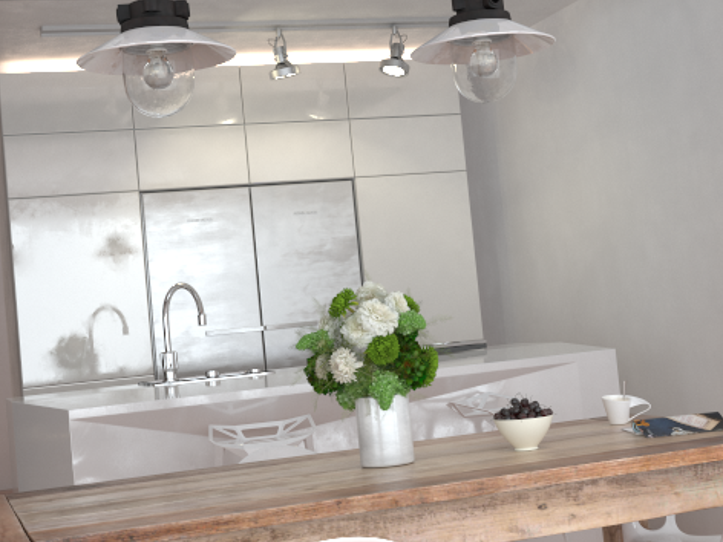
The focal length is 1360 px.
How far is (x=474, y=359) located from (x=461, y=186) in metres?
2.06

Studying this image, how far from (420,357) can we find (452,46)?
796mm

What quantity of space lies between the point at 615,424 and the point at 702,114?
2226 millimetres

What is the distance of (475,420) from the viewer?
17.2ft

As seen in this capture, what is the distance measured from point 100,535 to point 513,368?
112 inches

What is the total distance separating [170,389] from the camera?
5150mm

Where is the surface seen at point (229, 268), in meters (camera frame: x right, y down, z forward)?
(-0.67, -0.01, 6.91)

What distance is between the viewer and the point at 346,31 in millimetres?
6696

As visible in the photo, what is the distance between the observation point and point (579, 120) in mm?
6562

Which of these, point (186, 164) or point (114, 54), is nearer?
point (114, 54)

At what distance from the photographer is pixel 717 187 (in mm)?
5471

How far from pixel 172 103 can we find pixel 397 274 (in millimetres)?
4088

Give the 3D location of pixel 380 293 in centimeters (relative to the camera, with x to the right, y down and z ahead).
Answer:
(5, 5, 329)

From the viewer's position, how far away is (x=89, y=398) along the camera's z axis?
505 centimetres

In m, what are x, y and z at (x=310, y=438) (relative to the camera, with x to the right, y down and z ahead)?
(-0.18, 0.58, 4.73)

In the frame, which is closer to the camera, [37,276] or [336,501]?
[336,501]

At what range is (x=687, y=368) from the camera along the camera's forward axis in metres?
5.82

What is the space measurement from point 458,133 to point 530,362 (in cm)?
232

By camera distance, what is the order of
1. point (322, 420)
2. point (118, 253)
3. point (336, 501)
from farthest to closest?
point (118, 253)
point (322, 420)
point (336, 501)

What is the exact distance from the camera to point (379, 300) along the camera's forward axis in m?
3.25

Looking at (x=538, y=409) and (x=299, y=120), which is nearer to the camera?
(x=538, y=409)

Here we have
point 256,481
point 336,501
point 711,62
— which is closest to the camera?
point 336,501

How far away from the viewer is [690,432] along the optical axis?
3.32 meters
